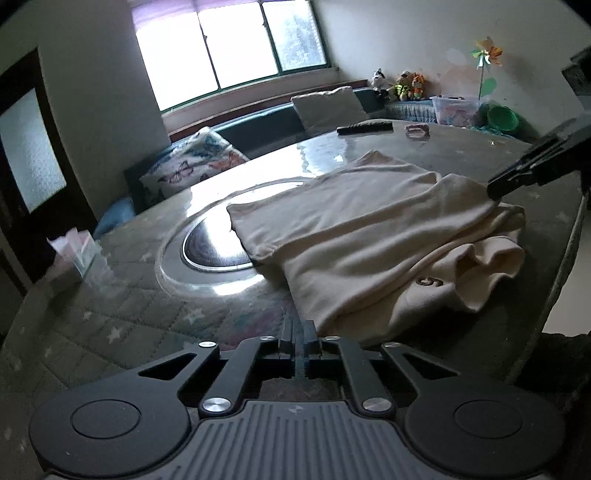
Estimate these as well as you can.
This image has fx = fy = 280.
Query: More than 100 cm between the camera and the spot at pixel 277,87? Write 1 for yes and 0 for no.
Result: 1
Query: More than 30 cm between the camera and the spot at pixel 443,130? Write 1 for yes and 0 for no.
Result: 1
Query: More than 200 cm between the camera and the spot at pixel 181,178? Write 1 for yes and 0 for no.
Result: 0
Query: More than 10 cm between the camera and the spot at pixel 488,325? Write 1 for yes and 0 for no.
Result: 1
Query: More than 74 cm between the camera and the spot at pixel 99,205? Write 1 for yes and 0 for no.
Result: 1
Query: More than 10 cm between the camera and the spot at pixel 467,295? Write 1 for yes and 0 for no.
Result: 1
